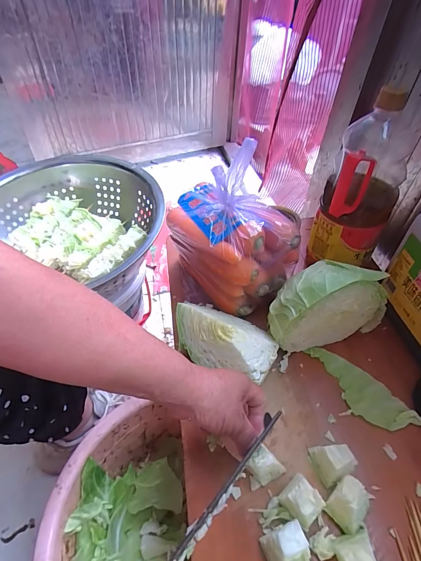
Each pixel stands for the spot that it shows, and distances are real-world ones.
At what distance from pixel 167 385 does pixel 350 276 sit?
244 millimetres

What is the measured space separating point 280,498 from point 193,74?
1519mm

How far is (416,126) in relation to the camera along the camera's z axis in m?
0.500

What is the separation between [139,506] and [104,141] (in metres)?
1.347

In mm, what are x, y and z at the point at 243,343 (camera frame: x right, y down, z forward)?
(43, 82, 411)

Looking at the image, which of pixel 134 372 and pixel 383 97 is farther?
pixel 383 97

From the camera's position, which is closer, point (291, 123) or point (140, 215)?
point (140, 215)

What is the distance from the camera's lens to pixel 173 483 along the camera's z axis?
1.609ft

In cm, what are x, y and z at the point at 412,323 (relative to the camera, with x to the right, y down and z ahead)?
(28.4, 6.0, 44.3)

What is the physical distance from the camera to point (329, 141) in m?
0.679

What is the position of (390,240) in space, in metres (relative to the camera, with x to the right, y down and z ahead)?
(0.339, -0.076, 0.594)

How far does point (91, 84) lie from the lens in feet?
3.171

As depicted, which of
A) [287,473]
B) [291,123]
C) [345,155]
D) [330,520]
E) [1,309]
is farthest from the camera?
[291,123]

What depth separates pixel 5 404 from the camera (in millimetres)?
313

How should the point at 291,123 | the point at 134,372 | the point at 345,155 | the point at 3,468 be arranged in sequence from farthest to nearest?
1. the point at 291,123
2. the point at 3,468
3. the point at 345,155
4. the point at 134,372

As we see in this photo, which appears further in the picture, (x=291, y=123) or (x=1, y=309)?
(x=291, y=123)

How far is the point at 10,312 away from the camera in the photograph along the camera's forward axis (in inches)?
8.72

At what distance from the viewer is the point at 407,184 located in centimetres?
52.1

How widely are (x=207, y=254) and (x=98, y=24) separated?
2.717 ft

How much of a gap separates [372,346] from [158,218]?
0.389 metres

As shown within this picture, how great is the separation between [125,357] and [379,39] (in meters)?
0.632

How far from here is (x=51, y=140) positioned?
105.5cm

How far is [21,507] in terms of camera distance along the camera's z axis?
55.2 centimetres
